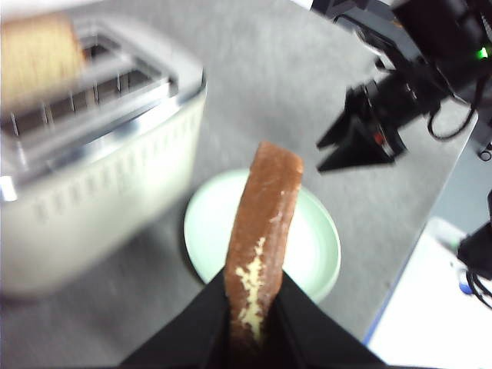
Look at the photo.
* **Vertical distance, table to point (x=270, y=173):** 12.5 inches
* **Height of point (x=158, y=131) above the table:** 6.5 inches
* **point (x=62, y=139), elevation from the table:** 7.2 inches
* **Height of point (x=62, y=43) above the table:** 7.8 inches
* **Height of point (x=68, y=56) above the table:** 7.3 inches
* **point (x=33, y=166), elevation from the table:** 7.2 inches
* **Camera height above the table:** 15.0 inches
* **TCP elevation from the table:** 10.8 inches
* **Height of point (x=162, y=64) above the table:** 7.3 inches
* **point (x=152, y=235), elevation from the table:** 0.0 inches
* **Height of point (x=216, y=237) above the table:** 0.0 inches
